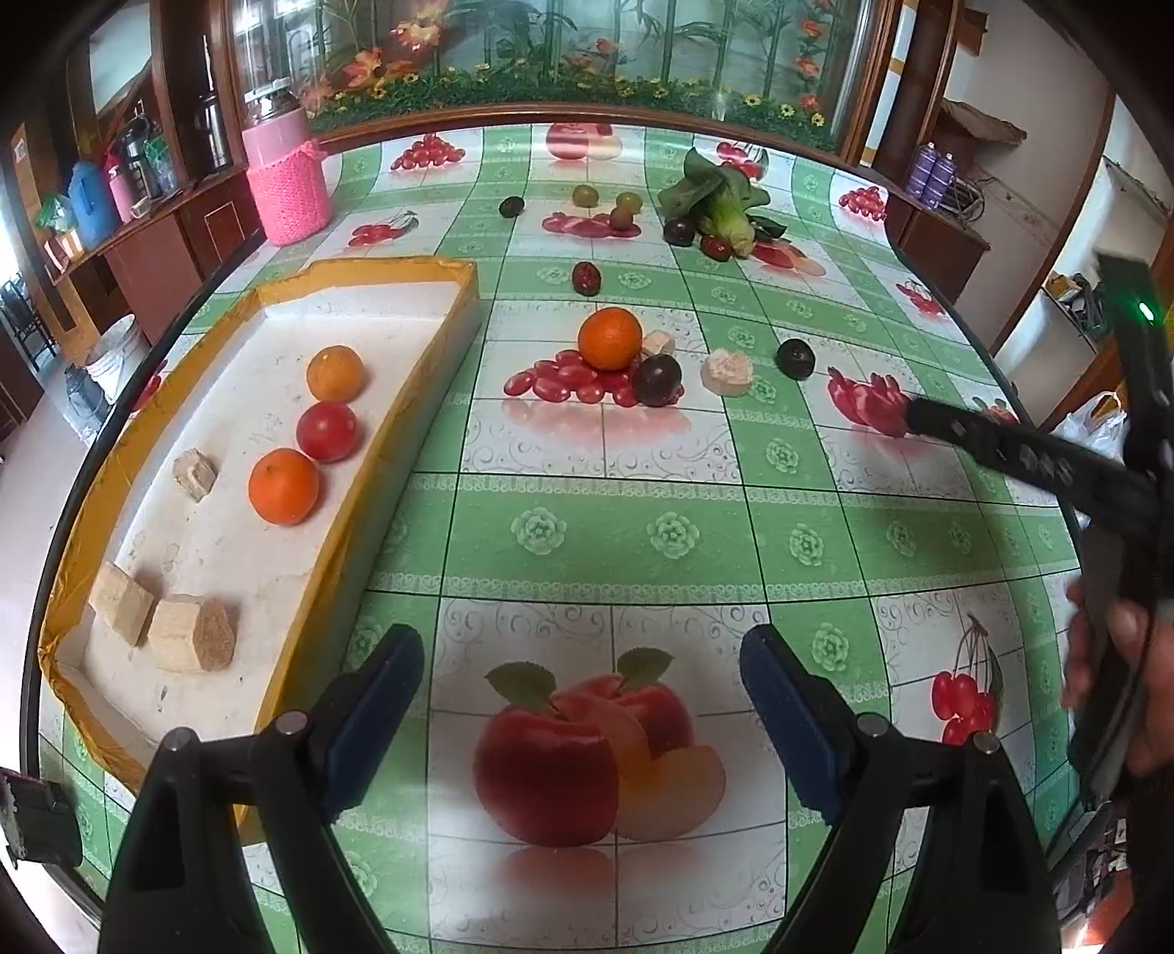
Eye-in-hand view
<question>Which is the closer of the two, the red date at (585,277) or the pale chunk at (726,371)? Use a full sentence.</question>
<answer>Between the red date at (585,277) and the pale chunk at (726,371), the lens is nearest to the pale chunk.</answer>
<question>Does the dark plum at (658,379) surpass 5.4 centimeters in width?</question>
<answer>no</answer>
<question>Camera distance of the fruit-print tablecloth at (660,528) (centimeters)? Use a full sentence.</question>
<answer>The fruit-print tablecloth at (660,528) appears at a camera distance of 19.4 centimeters.</answer>
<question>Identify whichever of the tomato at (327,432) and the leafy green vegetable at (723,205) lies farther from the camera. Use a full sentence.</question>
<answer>Comparing the leafy green vegetable at (723,205) and the tomato at (327,432), the more distant object is the leafy green vegetable.</answer>
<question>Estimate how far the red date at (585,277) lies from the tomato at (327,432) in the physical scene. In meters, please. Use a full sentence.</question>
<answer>The tomato at (327,432) and the red date at (585,277) are 0.190 meters apart.</answer>
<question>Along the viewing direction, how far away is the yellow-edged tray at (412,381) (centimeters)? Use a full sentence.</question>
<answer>Seen from the camera, the yellow-edged tray at (412,381) lies at a depth of 16.9 centimeters.</answer>
